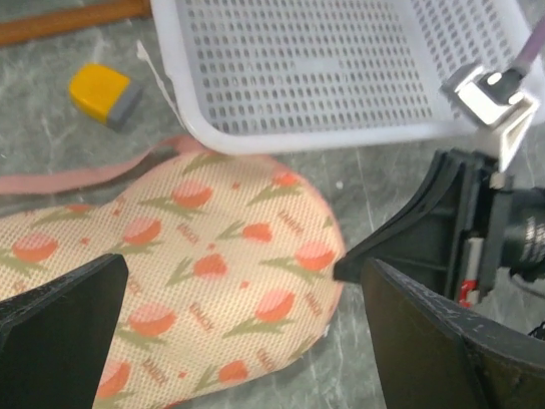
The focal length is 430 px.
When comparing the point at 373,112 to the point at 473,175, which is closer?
the point at 473,175

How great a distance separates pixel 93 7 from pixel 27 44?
0.07 m

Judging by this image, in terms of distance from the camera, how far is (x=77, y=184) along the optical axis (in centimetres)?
35.1

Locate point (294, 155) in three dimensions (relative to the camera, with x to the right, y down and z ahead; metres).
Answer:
(0.021, -0.047, 0.425)

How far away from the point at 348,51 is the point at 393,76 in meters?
0.06

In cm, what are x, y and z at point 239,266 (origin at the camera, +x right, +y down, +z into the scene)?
(-2.3, 4.4, 30.4)

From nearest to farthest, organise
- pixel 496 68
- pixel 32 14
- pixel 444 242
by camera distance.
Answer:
pixel 444 242
pixel 32 14
pixel 496 68

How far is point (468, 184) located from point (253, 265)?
0.15 meters

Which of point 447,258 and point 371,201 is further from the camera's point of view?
point 371,201

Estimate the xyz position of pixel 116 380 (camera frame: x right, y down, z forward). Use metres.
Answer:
(-0.101, 0.114, 0.273)

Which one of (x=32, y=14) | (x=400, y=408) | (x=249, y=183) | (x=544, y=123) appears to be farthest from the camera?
(x=544, y=123)

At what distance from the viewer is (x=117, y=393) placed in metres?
0.27

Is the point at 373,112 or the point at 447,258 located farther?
the point at 373,112

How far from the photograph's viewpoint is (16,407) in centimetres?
8.1

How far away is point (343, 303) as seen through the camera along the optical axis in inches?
15.48

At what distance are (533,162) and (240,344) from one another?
16.96 inches

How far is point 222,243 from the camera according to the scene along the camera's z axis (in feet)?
1.03

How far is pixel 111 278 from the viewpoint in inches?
5.28

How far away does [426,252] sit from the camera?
0.30 m

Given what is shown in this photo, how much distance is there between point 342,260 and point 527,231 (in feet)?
0.40

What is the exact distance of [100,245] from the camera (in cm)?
30.6

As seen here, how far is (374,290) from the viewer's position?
5.20 inches

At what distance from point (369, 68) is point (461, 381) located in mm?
452
